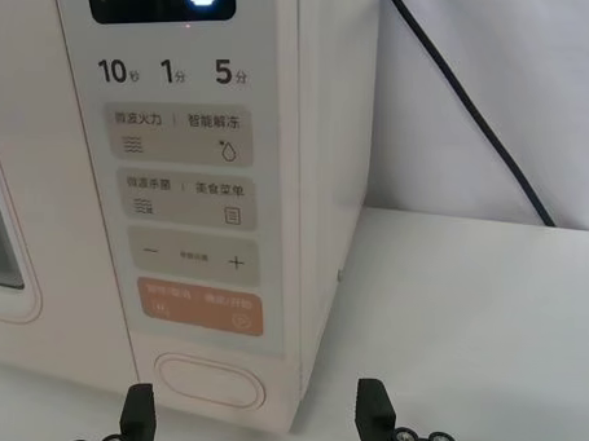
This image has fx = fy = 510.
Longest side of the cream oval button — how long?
5.6 cm
